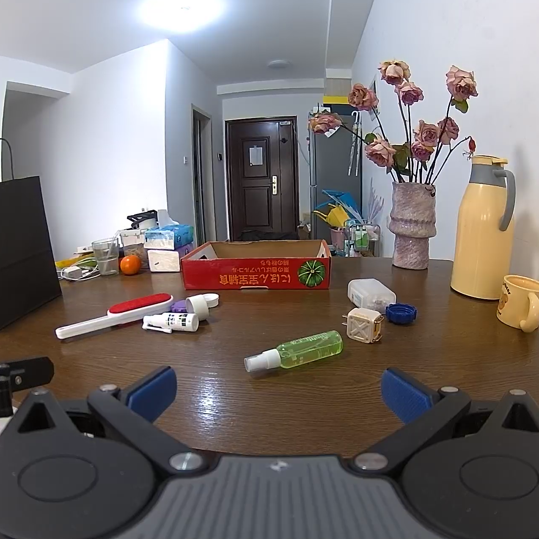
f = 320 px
In this photo, of the blue cap and the green spray bottle, the more distant one is the blue cap.
Of the yellow thermos and the yellow mug, the one nearer the lens is the yellow mug.
Measured across, the cream plug adapter comes to 2.1 inches.
In the comparison between the cream plug adapter and the shallow red cardboard box, the closer to the camera is the cream plug adapter.
